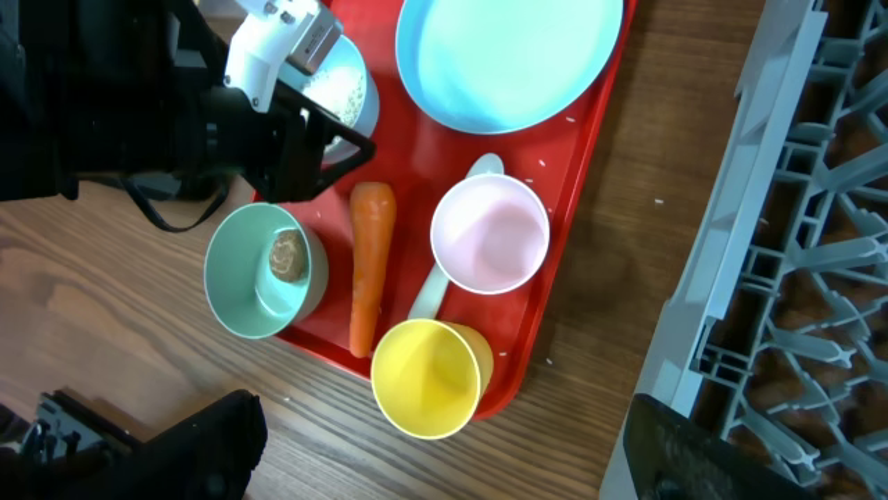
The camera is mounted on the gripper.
### Turn the image upside down: which of the carrot or the yellow cup would now appear higher?
The yellow cup.

### Quick one, camera's view: which side of the carrot is farther from the gripper, left or right?
Left.

